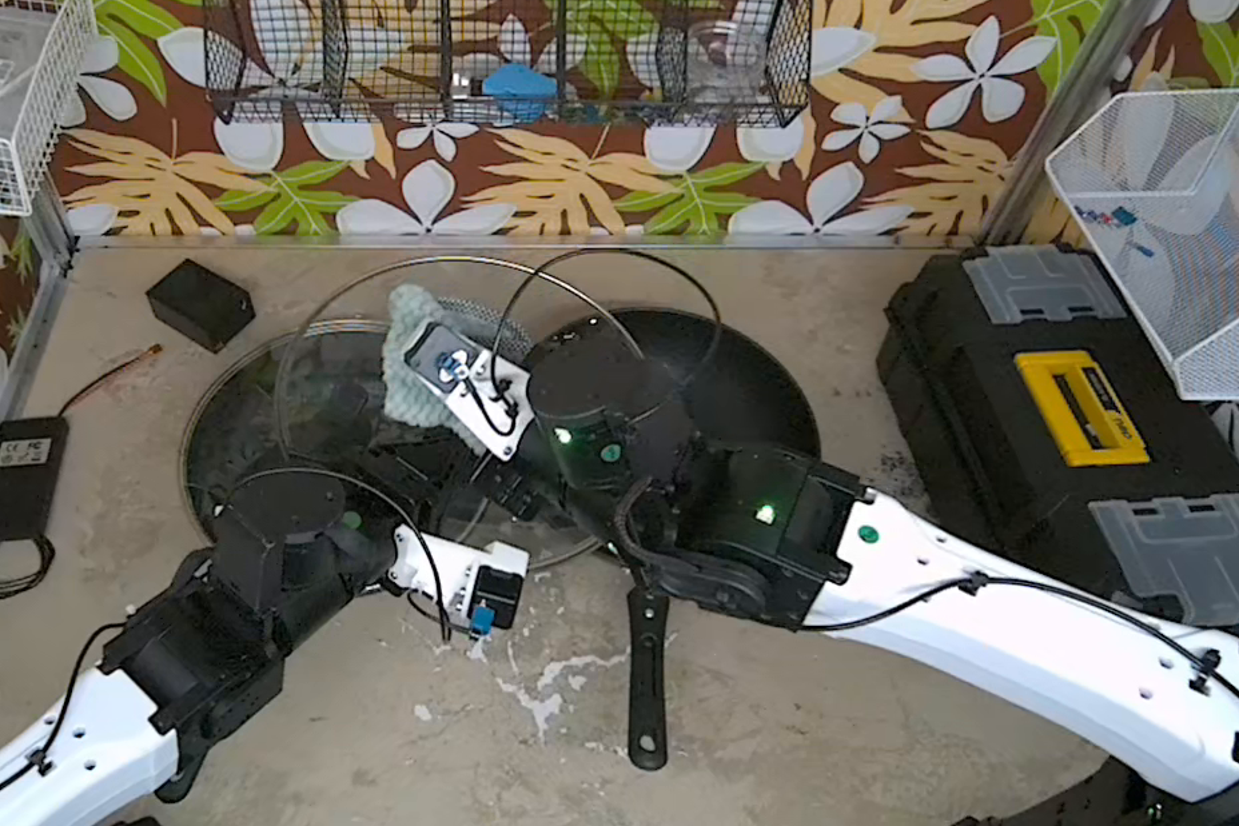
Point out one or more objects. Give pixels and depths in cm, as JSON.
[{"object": "blue object in basket", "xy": [524, 90], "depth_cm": 95.2}, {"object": "small black box", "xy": [190, 298], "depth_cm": 114.6}, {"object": "black wire basket", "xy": [570, 19], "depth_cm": 99.6}, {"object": "black power adapter", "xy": [22, 482], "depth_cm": 100.1}]
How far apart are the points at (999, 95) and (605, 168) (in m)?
0.446
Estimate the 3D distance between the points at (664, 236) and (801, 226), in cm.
17.7
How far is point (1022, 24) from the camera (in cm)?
103.7
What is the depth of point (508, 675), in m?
0.890
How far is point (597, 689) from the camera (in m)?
0.886
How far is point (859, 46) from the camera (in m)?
1.050
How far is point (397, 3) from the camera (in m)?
0.987
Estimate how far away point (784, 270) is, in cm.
120.4
